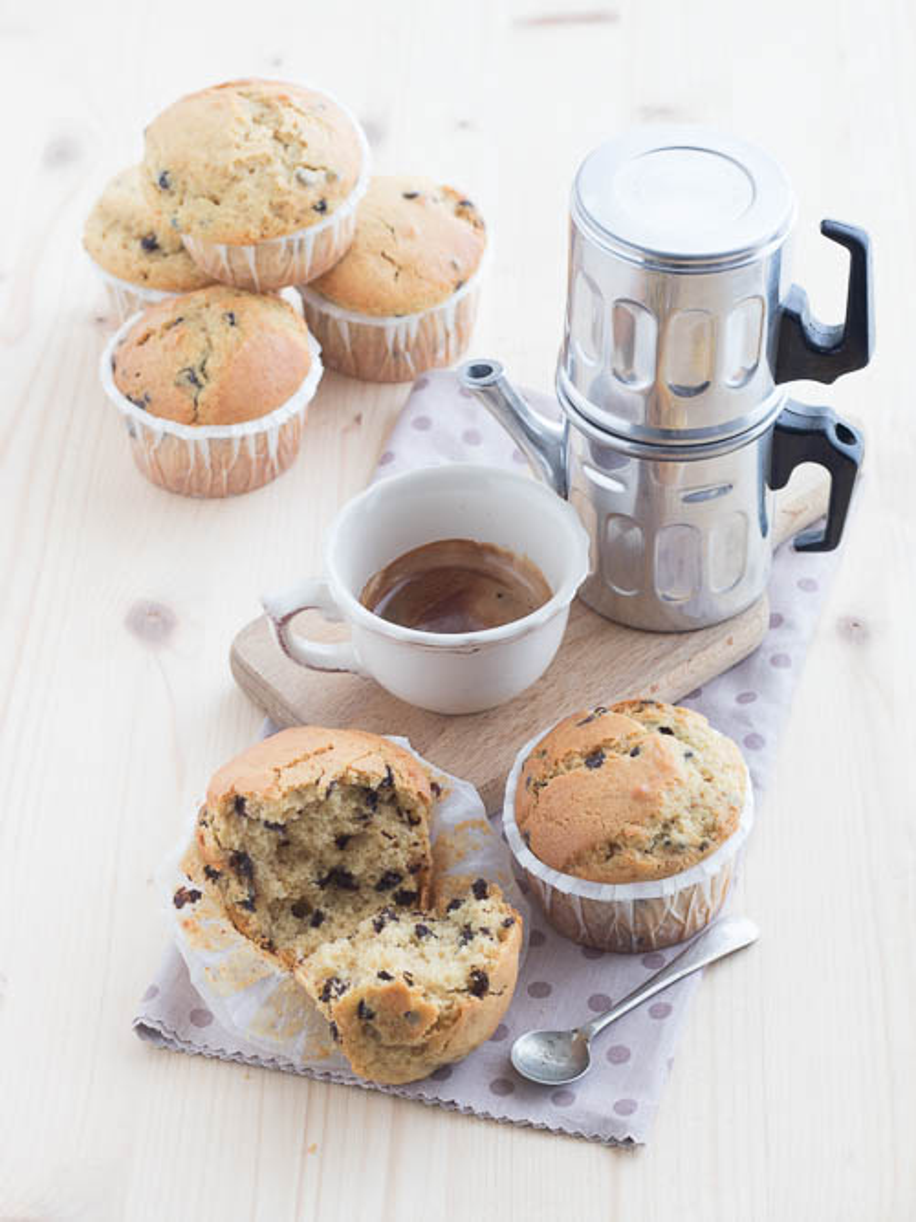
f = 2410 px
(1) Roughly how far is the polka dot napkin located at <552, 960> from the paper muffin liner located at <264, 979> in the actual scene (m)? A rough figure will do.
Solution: 0.09
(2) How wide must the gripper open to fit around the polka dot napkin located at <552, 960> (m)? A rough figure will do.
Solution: 0.16
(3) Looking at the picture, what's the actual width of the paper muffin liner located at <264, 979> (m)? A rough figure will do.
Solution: 0.10
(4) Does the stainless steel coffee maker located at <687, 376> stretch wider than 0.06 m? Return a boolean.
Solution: true
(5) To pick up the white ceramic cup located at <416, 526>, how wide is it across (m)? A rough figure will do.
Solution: 0.08
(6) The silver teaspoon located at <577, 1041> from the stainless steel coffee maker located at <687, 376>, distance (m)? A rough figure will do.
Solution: 0.21
